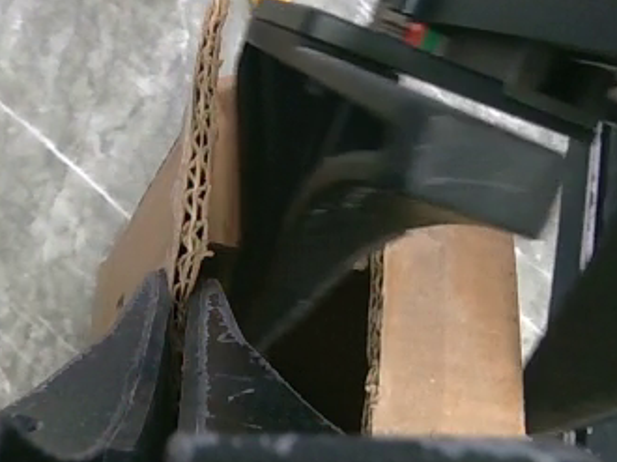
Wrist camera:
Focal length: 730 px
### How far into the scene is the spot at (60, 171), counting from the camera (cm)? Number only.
39.7

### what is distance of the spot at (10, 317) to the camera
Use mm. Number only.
365

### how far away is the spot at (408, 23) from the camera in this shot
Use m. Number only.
0.156

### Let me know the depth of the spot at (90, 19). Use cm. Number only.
43.1

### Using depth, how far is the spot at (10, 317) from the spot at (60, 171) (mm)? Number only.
86

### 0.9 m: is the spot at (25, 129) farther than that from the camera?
No.

